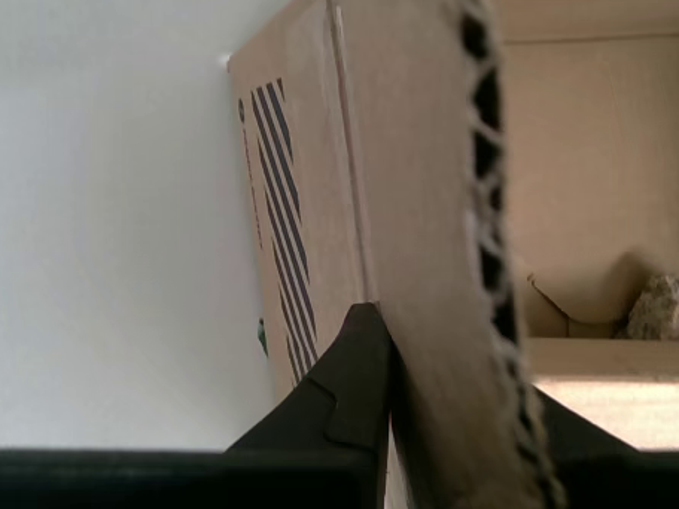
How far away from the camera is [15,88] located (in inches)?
7.20

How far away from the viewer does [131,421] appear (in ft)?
0.706

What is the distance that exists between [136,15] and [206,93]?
33 mm

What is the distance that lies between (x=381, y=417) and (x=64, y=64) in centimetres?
17.1

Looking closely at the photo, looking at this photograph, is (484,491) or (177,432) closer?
(484,491)

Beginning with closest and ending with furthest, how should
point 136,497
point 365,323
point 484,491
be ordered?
point 136,497 < point 484,491 < point 365,323

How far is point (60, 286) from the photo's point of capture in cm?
19.9

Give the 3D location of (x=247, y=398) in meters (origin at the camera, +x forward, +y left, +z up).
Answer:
(0.227, 0.035, -0.055)

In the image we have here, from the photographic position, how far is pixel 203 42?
196mm

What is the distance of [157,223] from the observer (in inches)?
8.02

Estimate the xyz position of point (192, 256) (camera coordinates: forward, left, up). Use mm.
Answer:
(209, 52, -1)

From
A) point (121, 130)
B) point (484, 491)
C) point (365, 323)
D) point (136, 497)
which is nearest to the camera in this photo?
point (136, 497)

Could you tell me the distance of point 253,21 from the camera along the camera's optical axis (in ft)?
0.651

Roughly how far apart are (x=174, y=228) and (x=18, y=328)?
61 mm

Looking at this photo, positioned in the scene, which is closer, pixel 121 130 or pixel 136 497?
pixel 136 497

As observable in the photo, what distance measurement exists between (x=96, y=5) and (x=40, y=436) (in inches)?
5.82

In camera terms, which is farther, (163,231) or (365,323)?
(163,231)

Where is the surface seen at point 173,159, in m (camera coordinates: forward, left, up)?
(0.201, 0.057, 0.032)

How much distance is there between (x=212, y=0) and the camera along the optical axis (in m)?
0.194

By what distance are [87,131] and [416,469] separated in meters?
0.159

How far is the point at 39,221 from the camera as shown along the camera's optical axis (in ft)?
0.632

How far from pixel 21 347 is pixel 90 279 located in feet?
0.106

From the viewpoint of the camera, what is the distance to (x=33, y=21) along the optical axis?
18.1 centimetres
